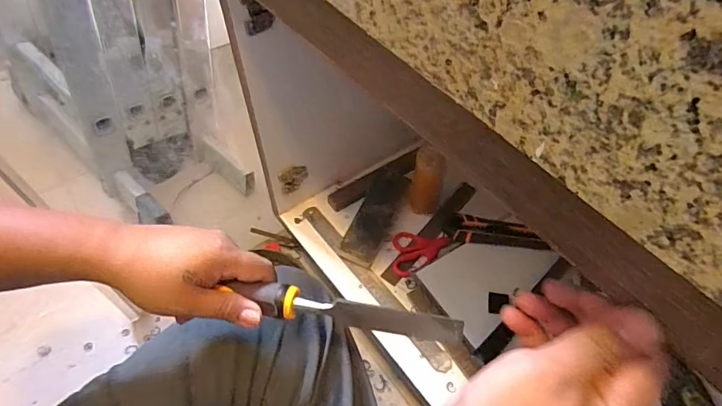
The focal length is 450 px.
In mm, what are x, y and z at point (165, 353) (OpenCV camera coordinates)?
(-192, 148, 446)

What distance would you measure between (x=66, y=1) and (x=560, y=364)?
1.081 metres

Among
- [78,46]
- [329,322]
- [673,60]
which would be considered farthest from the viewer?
[78,46]

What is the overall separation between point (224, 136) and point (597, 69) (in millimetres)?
996

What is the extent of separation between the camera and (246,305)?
371 mm

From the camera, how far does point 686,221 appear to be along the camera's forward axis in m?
0.138

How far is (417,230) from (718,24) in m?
0.645

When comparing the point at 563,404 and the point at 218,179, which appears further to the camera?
the point at 218,179

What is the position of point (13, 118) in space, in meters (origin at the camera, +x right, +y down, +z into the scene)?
(-0.933, -0.226, 1.250)

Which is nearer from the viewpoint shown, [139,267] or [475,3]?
[475,3]

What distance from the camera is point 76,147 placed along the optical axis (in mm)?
1056

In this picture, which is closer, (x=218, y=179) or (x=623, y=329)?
(x=623, y=329)

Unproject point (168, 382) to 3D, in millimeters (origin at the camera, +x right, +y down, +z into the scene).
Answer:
(-180, 168, 425)

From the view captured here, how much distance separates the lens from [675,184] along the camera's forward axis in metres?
0.135

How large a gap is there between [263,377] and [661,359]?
0.355 metres

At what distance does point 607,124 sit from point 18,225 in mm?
403

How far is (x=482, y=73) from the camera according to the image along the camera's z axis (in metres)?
0.181

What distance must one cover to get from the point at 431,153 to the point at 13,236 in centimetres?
51.4

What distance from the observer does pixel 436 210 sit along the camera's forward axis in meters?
0.755

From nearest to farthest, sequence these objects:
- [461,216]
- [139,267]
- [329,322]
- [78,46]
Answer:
[139,267], [329,322], [461,216], [78,46]

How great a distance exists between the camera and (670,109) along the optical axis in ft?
0.413

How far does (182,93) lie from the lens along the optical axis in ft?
3.151

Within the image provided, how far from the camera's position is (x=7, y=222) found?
354 millimetres
